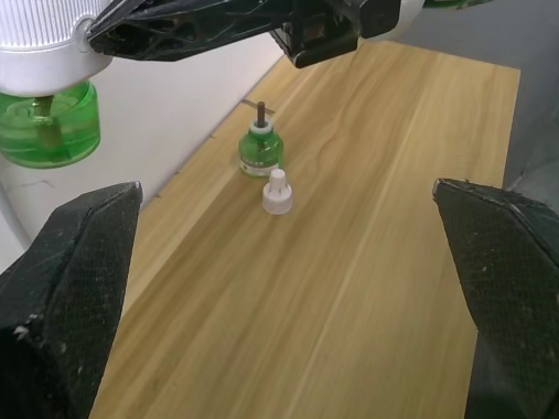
- If someone named the wrong side of the green bottle located at [45, 121] for the liquid bottle located at [261, 147] from the camera's view, which side would a correction say: left or right?
- Right
- If you cut out the small white cap located at [277, 193] and the green bottle located at [45, 121] and pasted them in a row reversing their left-to-right order, which would be leftmost, the green bottle located at [45, 121] or the small white cap located at [277, 193]?
- The small white cap
- If a portrait-mode effect kept the foreground crisp and blurred the background, which of the green bottle located at [45, 121] or the liquid bottle located at [261, 147] would end up sharper?
- The green bottle
